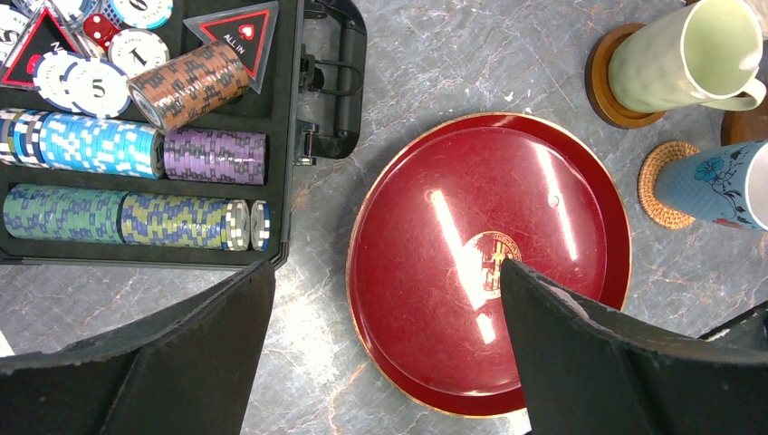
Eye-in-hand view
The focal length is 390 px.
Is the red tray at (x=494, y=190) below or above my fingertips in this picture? above
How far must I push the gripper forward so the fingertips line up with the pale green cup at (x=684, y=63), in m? 0.223
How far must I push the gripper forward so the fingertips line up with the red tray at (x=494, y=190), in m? 0.194
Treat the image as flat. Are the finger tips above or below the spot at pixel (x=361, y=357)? above
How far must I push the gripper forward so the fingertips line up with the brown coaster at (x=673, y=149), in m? 0.256
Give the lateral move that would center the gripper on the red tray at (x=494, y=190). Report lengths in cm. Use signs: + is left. -11.0
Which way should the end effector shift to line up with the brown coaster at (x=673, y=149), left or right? right
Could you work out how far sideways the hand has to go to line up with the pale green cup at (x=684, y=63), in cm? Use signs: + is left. -24.9
